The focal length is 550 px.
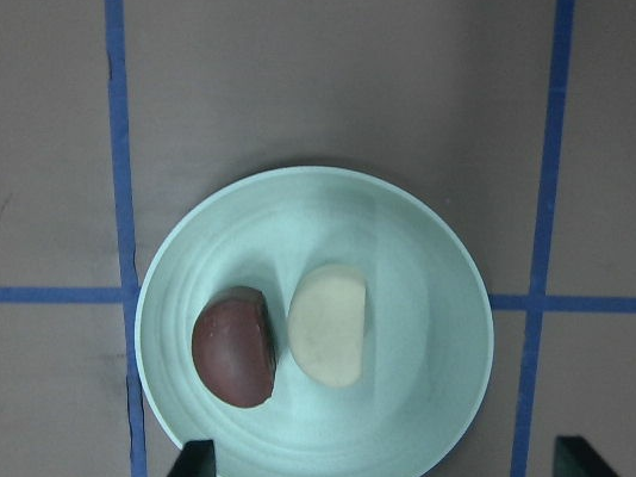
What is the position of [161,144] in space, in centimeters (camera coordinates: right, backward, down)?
(-8.7, -31.2, -5.2)

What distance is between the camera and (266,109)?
0.31m

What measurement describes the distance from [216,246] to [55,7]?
152 mm

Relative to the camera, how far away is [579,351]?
326mm

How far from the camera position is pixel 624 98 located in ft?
0.98

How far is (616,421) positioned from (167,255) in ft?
0.95

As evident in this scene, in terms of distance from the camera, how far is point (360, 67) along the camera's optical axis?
0.30 m

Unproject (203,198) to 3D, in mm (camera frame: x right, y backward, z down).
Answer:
(-65, -318, -23)

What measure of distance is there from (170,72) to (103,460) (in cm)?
24.2

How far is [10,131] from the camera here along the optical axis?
314 millimetres

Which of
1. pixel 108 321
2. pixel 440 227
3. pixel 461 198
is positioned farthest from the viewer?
pixel 108 321

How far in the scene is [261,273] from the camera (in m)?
0.32

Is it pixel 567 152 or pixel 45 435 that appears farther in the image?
pixel 45 435

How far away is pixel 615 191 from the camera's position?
307mm

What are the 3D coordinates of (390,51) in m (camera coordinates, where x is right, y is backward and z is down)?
(0.039, -0.298, -0.101)

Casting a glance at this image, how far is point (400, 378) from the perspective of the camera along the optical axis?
32.9 centimetres

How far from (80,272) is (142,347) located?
0.06m

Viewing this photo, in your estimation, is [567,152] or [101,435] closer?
[567,152]

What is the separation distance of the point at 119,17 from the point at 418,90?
165mm

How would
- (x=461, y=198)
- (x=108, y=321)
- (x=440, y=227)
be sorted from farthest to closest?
1. (x=108, y=321)
2. (x=461, y=198)
3. (x=440, y=227)

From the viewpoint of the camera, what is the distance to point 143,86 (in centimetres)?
30.6

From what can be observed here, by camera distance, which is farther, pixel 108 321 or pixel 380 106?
pixel 108 321

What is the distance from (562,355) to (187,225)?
0.764 ft
